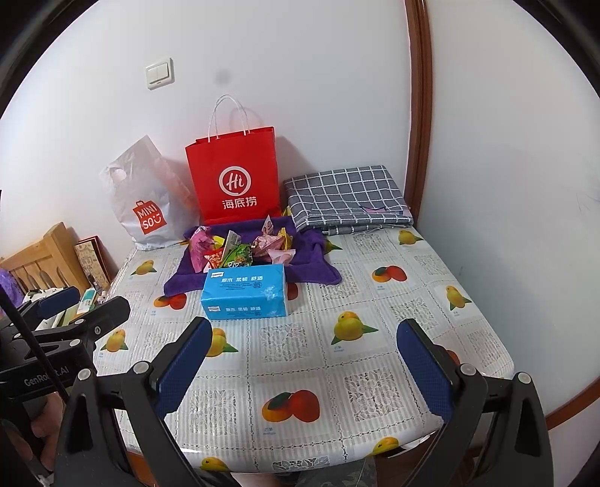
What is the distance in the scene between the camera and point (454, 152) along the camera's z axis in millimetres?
524

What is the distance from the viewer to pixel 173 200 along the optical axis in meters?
0.536

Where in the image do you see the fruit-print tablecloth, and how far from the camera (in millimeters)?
[293, 360], 342 millimeters

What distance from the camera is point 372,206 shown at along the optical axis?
0.639 m

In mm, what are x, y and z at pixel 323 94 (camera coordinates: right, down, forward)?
(52, -468, 555)

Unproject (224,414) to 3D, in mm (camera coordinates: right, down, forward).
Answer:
(-120, 236, 266)

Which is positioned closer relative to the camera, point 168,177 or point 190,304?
point 190,304

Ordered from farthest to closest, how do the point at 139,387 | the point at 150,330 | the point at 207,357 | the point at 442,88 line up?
1. the point at 442,88
2. the point at 150,330
3. the point at 207,357
4. the point at 139,387

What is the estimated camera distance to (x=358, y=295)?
1.470ft

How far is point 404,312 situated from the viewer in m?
0.405

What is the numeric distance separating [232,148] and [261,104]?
18.3 cm

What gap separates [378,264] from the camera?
1.696ft

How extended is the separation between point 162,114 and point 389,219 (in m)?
0.738

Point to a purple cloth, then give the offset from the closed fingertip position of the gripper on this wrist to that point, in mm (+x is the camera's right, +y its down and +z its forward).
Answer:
(314, 270), offset (19, -6, 344)

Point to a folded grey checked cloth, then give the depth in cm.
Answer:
[348, 199], 65.7 cm

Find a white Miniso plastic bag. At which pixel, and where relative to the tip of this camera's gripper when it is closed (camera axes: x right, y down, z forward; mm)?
(146,202), offset (-426, -177, 375)

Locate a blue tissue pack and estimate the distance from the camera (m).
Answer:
(246,296), 0.382 m

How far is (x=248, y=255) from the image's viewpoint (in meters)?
0.476

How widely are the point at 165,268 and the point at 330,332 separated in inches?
17.66

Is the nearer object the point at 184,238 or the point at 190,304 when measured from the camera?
the point at 190,304

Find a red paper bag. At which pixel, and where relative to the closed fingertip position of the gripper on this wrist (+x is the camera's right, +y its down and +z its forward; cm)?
[234,176], offset (-18.0, -23.7, 41.9)

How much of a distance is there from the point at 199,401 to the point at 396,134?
870 millimetres

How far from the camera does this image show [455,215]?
1.931 ft
